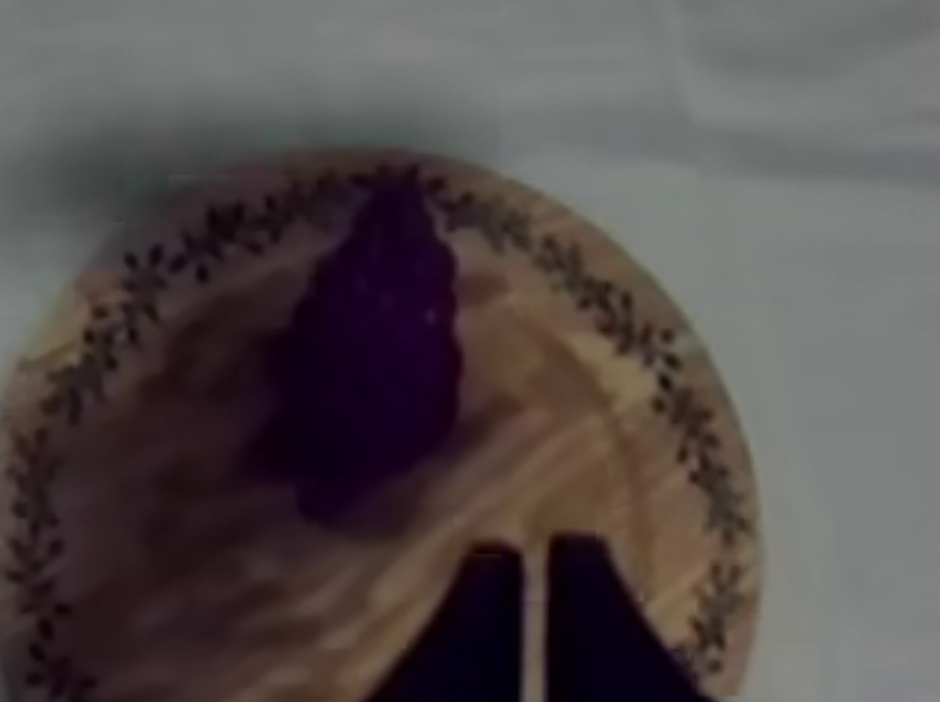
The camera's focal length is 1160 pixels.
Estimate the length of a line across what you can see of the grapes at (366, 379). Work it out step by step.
Physical size ≈ 12.8 cm
Edge pixels: (348, 511), (395, 177)
Size in the image = √((395 − 348)² + (511 − 177)²) = 337 px
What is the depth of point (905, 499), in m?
0.51
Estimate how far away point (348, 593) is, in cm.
42.3
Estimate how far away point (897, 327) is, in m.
0.52
